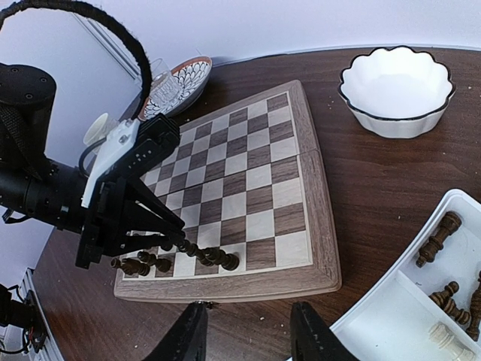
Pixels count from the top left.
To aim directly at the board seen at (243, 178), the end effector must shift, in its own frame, down.
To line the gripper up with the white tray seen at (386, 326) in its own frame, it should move 4.5 inches to the right and 3.5 inches down.
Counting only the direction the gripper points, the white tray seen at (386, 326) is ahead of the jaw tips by 1.5 inches.
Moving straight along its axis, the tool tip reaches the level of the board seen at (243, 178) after 8.1 inches.
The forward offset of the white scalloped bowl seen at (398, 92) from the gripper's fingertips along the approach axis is 9.2 inches.
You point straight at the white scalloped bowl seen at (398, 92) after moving 7.7 inches to the right and 3.1 inches up.
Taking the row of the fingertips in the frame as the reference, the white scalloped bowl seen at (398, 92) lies above it.
